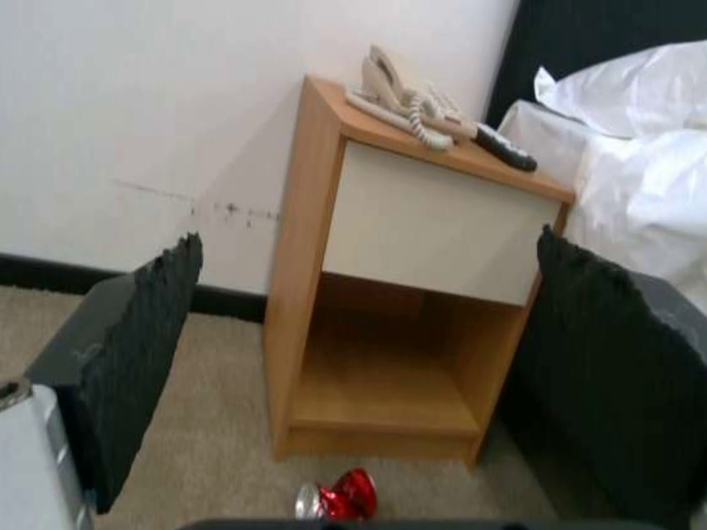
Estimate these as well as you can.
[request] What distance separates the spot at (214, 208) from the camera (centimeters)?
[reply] 84.1 centimeters
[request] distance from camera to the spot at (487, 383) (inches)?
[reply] 30.9 inches
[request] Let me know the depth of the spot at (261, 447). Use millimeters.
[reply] 703 millimeters
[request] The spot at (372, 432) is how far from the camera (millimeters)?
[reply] 737 millimeters
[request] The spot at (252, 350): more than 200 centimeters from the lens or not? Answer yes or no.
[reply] no
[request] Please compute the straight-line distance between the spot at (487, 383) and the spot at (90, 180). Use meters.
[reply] 0.808 meters
